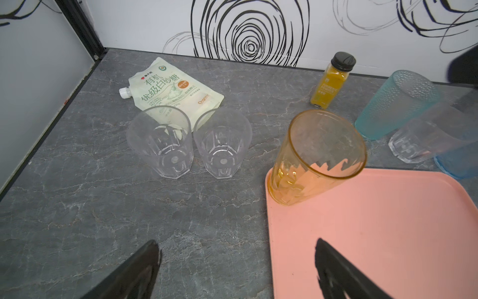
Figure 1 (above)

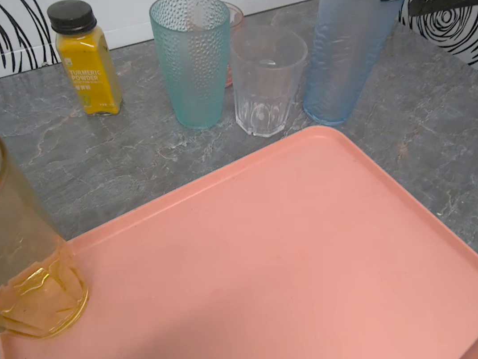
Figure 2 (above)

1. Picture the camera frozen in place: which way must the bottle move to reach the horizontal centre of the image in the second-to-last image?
left
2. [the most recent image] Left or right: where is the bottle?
left
